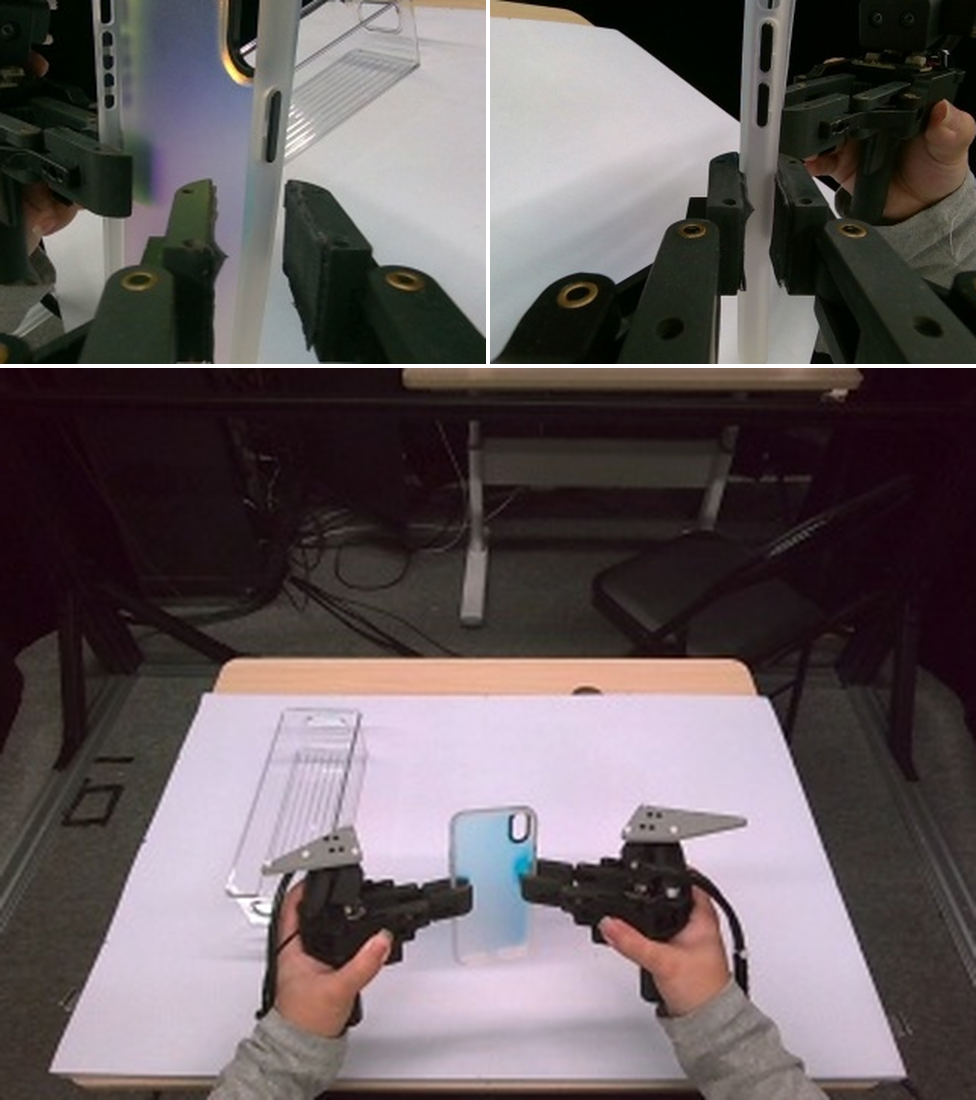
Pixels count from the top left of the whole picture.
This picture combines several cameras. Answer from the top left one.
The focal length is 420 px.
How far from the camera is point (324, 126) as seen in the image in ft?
1.291

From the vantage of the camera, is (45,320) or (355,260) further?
(45,320)

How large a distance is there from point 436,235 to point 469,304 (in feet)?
0.165

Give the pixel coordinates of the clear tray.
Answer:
[347,64]

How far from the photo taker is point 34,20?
0.615ft

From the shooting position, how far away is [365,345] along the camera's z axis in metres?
0.077

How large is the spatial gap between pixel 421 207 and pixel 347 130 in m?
0.114

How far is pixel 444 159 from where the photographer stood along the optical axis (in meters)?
0.309

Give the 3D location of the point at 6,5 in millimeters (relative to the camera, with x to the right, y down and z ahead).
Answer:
(-103, -77, 177)

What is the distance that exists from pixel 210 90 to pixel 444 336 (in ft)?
0.271

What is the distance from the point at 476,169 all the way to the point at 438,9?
27.1 cm

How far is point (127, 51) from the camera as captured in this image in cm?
13.6

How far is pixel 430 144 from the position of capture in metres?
0.326

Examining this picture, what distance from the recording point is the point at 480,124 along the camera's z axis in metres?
0.321

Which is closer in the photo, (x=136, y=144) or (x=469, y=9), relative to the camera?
(x=136, y=144)

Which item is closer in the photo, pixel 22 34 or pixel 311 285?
pixel 311 285

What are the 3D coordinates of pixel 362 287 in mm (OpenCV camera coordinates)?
(21, 19, 77)

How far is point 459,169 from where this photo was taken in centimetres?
29.7
